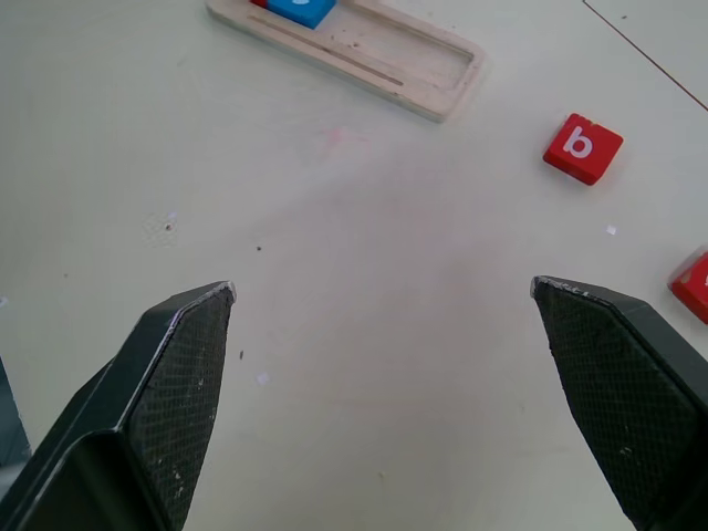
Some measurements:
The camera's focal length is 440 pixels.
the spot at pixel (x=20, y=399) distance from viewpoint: 195 millimetres
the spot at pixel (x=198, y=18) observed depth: 276 millimetres
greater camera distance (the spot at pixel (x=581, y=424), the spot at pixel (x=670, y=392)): The spot at pixel (x=581, y=424)
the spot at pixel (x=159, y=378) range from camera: 64 millimetres
